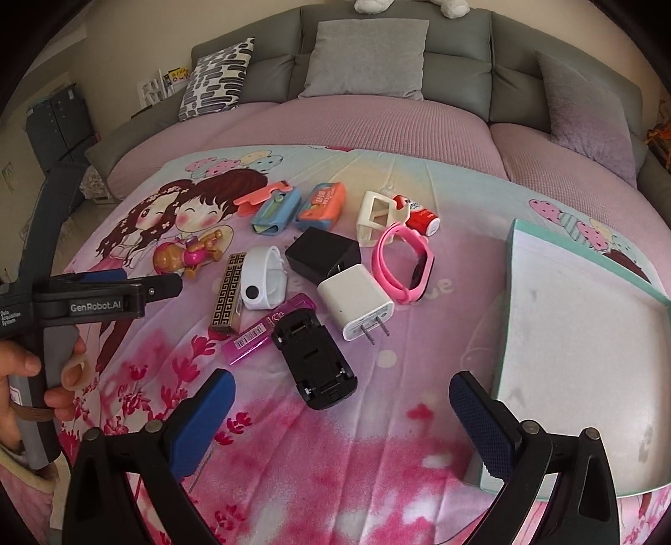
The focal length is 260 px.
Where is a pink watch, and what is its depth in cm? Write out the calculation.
Location: (404, 294)
Edge pixels: (374, 248), (428, 278)
Span in pixels = √((428 - 374)² + (278 - 248)²) = 62 px
Physical span ≈ 4.8 cm
Distance = focal length · physical span / span in pixels = 260 · 4.8 / 62 = 20.1 cm
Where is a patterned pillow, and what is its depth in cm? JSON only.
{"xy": [222, 89], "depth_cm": 71.7}
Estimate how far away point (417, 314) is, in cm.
19.0
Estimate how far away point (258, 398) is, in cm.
16.3
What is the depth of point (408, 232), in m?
0.205
